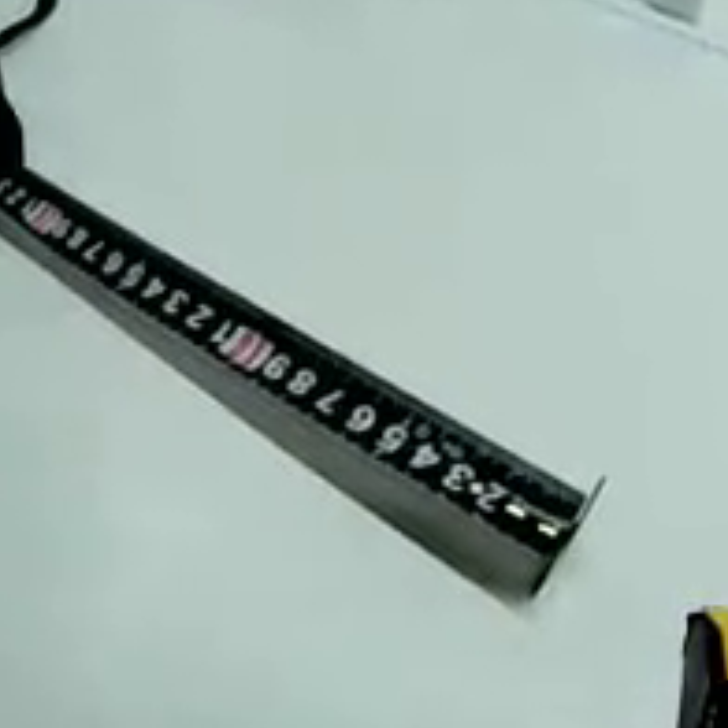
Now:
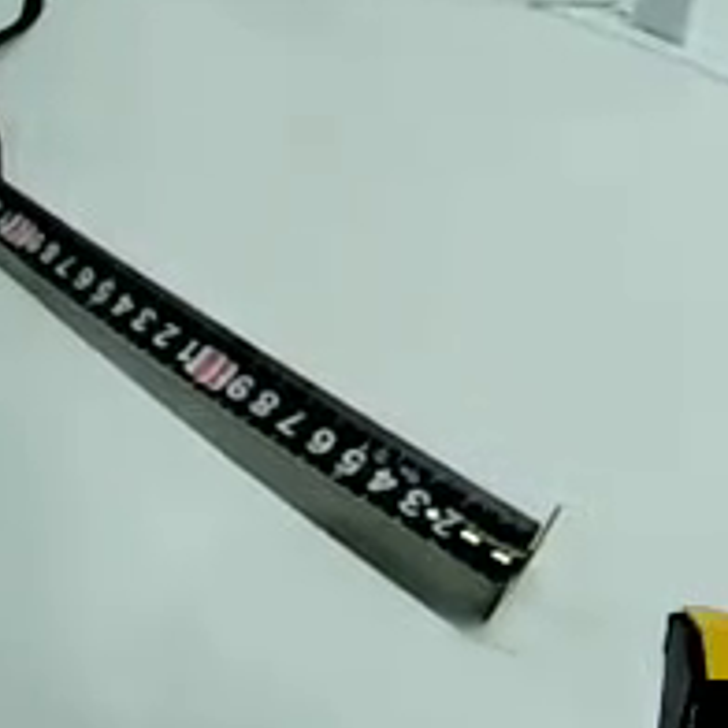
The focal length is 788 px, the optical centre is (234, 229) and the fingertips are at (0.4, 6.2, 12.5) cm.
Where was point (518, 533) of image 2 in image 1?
[563, 504]
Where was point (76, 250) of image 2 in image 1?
[103, 235]
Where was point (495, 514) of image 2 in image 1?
[540, 486]
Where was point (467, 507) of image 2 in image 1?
[511, 480]
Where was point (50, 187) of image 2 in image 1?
[72, 173]
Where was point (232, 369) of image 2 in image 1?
[267, 349]
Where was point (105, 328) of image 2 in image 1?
[137, 312]
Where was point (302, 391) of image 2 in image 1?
[341, 369]
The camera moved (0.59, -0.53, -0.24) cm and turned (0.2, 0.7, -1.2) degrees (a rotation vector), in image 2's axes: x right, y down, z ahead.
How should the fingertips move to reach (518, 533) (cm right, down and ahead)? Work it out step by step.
In image 1: (563, 504)
Lens distortion: too large to triangulate
Depth by eye ~ 16.8 cm
Right of the camera ~ 6.7 cm
Down from the camera ~ 7.2 cm
From the fingertips = (right, down, depth) - fingertips = (6.7, 7.2, 16.8) - (0.4, 6.2, 12.5) = (6.3, 1.0, 4.3) cm
Would closing now pinch that exact spot? no
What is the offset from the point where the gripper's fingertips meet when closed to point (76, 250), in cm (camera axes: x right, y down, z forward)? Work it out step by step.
In image 1: (103, 235)
Lens distortion: too large to triangulate
Depth by eye ~ 26.3 cm
Right of the camera = (x - centre x) * depth / focal length = (76 - 234) * 26.3 / 788 = -5.3 cm
Down from the camera = (y - centre y) * depth / focal length = (250 - 229) * 26.3 / 788 = 0.7 cm
From the fingertips = (right, down, depth) - fingertips = (-5.3, 0.7, 26.3) - (0.4, 6.2, 12.5) = (-5.7, -5.5, 13.8) cm
Would closing now pinch that exact spot? no
